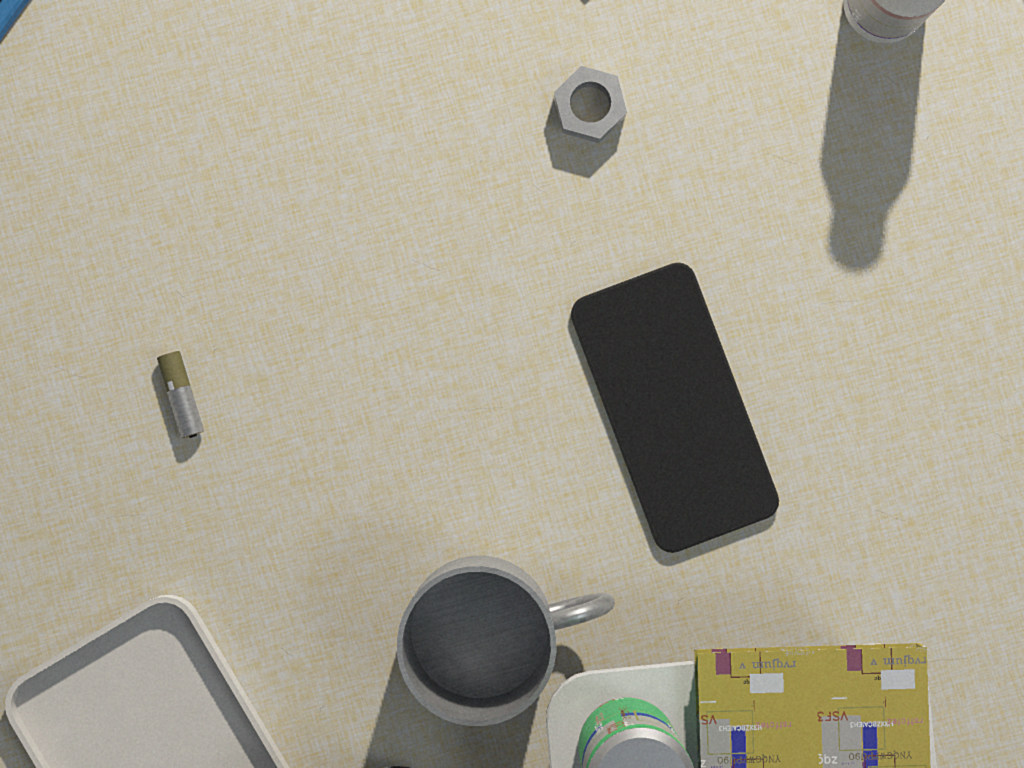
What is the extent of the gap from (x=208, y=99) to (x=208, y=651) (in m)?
0.33

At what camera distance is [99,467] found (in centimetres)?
129.2

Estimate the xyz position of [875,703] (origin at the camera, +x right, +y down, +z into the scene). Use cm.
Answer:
(19.3, 17.0, 115.8)

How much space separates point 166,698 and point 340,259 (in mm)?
279

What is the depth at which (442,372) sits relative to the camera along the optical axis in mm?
1294

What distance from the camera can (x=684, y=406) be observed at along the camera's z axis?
1.28m

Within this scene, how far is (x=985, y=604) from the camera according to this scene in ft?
4.23

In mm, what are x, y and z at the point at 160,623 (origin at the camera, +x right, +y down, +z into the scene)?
(-208, 141, 1287)

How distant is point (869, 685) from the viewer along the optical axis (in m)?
1.16

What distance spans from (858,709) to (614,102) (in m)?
0.38

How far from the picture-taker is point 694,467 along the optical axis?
128.4cm

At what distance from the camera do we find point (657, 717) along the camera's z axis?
1.11 metres

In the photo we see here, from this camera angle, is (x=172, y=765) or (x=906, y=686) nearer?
(x=906, y=686)

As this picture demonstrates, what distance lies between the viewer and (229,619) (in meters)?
1.29

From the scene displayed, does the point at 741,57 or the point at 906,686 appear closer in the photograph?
the point at 906,686

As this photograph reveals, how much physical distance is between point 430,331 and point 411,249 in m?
0.05
